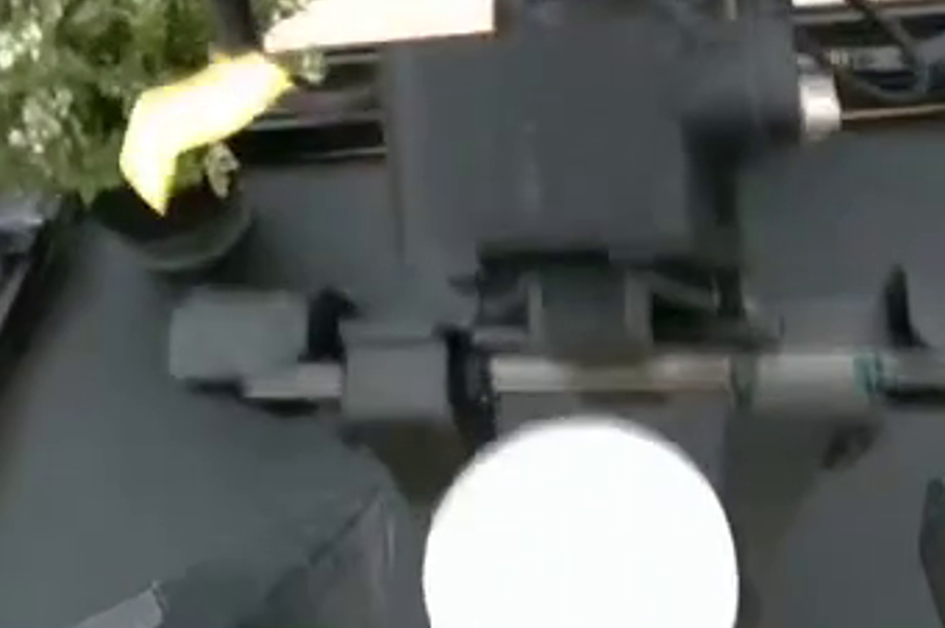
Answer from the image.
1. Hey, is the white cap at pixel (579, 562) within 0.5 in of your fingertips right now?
No.
